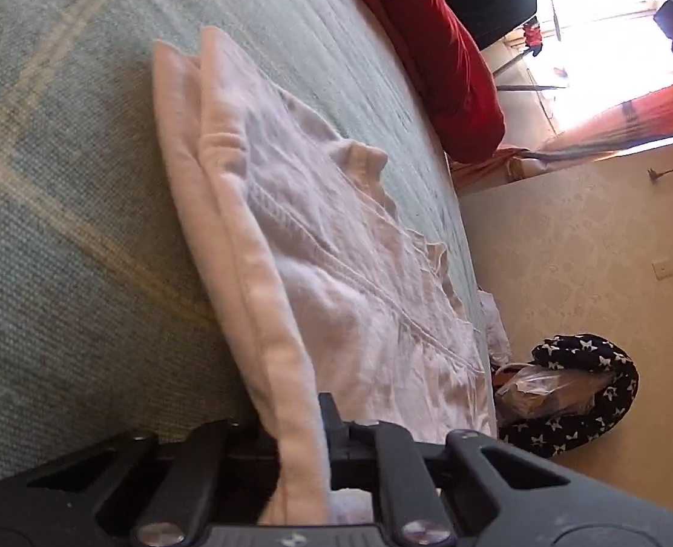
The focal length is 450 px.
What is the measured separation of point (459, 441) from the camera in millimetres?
89

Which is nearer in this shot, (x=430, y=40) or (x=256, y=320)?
(x=256, y=320)

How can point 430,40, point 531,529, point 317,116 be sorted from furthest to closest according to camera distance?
point 430,40 > point 317,116 > point 531,529

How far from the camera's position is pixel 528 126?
85.46 inches

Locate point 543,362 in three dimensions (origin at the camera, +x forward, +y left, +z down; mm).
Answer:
(1264, -642, 264)

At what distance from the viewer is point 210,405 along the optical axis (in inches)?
4.33

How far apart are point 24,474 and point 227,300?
6.0cm

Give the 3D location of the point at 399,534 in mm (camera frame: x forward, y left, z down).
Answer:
(59, -10, 38)

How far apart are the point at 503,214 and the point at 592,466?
1.190m

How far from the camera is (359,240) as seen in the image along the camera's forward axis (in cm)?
22.0

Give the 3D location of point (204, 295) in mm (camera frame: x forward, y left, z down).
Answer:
(119, 36, 6)

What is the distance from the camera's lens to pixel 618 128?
1.767 meters

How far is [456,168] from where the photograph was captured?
2.233m

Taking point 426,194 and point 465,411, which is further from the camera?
point 426,194

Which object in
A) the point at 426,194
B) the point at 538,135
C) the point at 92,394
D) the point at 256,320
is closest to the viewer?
the point at 92,394

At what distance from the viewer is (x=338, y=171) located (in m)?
0.221

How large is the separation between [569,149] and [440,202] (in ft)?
5.364

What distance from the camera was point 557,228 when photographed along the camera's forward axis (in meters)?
1.871

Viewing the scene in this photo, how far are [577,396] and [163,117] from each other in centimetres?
140.0

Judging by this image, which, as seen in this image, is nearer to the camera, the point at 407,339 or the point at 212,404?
the point at 212,404

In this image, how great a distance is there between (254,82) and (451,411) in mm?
268

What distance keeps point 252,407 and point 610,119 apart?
2.277 m

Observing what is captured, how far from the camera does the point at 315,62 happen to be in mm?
285
